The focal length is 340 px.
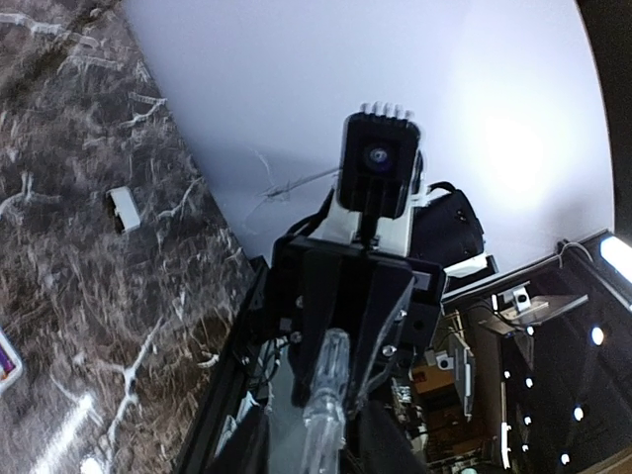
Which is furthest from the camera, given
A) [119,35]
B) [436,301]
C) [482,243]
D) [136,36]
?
[136,36]

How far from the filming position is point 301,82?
2.072 feet

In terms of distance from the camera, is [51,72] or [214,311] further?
[214,311]

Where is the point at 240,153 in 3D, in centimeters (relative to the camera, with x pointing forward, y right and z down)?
(69.5, -15.9, -17.7)

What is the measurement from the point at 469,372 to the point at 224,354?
564 mm

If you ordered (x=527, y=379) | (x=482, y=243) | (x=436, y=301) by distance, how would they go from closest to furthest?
1. (x=436, y=301)
2. (x=482, y=243)
3. (x=527, y=379)

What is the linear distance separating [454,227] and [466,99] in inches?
20.43

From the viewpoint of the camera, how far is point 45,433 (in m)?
0.19

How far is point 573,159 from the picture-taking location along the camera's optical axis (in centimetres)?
63.8

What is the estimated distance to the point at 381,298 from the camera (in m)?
0.15

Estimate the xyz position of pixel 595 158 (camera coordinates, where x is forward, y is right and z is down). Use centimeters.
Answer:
(62.9, 69.7, -19.3)

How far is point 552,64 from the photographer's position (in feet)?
1.83

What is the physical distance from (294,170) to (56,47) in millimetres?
509

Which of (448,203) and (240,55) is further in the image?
(240,55)

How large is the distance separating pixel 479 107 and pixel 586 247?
1.528 feet

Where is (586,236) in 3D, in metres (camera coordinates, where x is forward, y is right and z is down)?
(0.710, 0.723, -0.003)

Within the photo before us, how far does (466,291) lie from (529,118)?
0.44 m

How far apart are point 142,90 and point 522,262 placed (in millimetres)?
928

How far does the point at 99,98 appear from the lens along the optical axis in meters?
0.40

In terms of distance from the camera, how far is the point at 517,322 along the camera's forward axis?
701 mm

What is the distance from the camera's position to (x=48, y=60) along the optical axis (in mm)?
303

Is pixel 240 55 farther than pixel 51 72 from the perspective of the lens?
Yes

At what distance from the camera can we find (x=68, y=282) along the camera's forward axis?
0.28 metres
